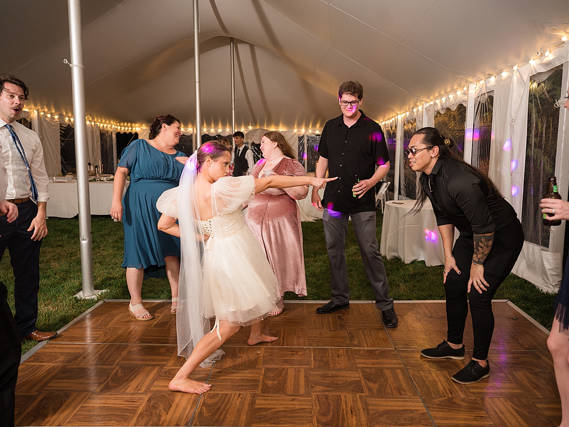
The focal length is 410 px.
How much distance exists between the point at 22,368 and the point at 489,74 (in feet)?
17.5

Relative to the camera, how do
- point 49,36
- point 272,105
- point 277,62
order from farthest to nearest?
point 272,105
point 277,62
point 49,36

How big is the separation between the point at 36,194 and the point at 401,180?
782cm

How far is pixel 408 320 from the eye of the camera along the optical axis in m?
3.15

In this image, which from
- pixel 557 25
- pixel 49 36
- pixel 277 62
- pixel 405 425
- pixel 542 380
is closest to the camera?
pixel 405 425

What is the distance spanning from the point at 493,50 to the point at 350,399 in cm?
406

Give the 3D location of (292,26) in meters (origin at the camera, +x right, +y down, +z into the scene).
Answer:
(0.16, -3.53, 7.76)

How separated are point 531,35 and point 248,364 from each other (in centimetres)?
385

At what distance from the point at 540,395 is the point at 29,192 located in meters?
3.22

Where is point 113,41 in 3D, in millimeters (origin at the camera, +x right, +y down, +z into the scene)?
(-3378, -3411, 8204)

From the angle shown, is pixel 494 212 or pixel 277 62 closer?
pixel 494 212

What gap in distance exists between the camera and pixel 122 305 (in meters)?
3.54

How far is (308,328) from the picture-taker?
9.93 feet

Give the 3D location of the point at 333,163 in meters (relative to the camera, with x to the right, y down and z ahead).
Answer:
(0.38, -0.39, 3.19)

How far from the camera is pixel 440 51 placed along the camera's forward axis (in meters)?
5.24

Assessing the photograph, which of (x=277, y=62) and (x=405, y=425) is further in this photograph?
(x=277, y=62)

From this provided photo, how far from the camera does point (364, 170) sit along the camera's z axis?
3.08 m

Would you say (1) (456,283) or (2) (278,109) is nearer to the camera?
(1) (456,283)

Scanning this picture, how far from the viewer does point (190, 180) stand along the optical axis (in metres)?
2.25

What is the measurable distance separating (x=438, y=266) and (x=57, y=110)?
955cm

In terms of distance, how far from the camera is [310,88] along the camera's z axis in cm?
1144

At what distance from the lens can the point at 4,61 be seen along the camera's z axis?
7.37 metres

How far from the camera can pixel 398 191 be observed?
9.41 metres
